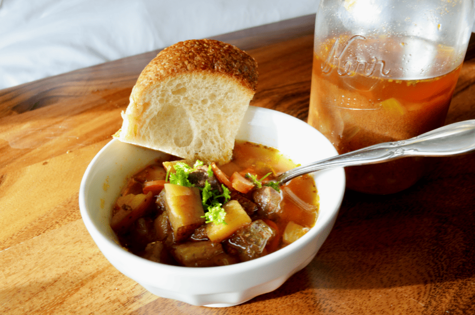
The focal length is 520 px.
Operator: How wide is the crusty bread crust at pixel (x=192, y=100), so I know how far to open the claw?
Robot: about 8.2 centimetres
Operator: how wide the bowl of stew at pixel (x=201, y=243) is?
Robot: about 14.6 centimetres
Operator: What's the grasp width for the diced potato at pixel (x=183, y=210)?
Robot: about 2.0 centimetres
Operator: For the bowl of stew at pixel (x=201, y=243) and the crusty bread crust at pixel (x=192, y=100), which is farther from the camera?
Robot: the crusty bread crust
